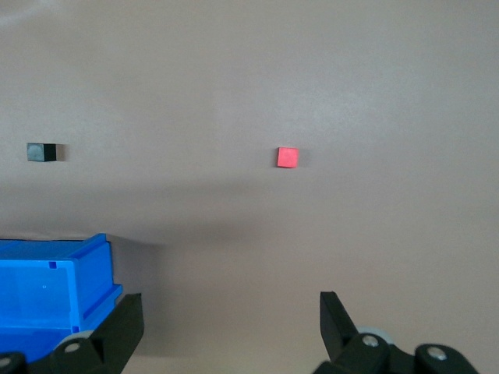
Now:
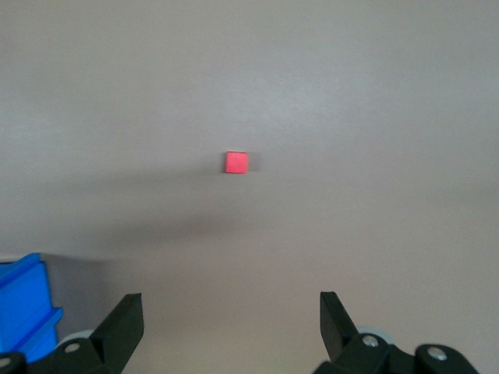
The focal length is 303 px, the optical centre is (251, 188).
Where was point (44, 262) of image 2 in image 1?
[110, 242]
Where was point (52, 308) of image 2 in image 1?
[113, 285]
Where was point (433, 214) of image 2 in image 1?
[485, 217]
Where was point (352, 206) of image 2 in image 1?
[399, 204]
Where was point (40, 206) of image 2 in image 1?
[109, 192]
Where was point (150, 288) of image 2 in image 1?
[200, 273]
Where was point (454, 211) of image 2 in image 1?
out of view
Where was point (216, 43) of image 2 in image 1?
[272, 46]
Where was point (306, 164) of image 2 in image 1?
[353, 161]
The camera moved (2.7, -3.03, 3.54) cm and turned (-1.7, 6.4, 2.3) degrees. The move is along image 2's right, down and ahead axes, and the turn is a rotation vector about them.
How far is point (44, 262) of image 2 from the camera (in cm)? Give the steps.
Same point in image 1: (110, 242)
Lens distortion: small
Corrected for the turn = (110, 242) rotated by (1.7, -6.4, -2.3) degrees = (70, 242)
Shift in x = 70 - 44 = 26 px
Pixels from centre = 70 - 251 = -181 px
Depth = (focal length * move right - pixels from centre * move ahead) / shift = (303 * 2.7 - (-181) * 3.54) / 26 = (818.1 - (-640.74)) / 26 = 1458.84 / 26 = 56.1 cm
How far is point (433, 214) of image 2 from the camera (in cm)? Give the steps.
Same point in image 1: (485, 217)
Lens distortion: small
Corrected for the turn = (485, 217) rotated by (1.7, -6.4, -2.3) degrees = (435, 198)
Shift in y = 198 - 214 = -16 px
Pixels from centre = 198 - 188 = 10 px
Depth = (focal length * move down - pixels from centre * move ahead) / shift = (303 * (-3.03) - 10 * 3.54) / (-16) = (-918.09 - 35.4) / (-16) = -953.49 / (-16) = 59.6 cm
